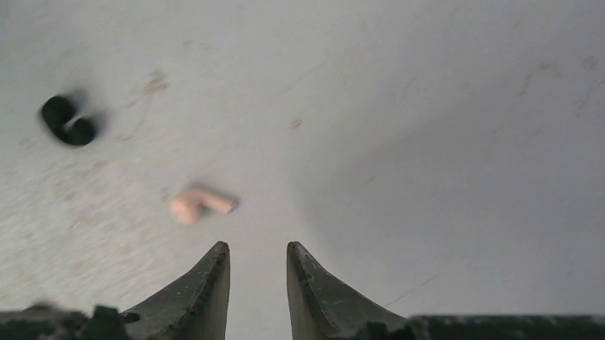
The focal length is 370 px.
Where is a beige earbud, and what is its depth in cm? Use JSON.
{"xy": [192, 199], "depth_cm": 18.7}
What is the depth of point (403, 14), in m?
0.164
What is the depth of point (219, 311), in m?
0.107
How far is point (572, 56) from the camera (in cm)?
16.3
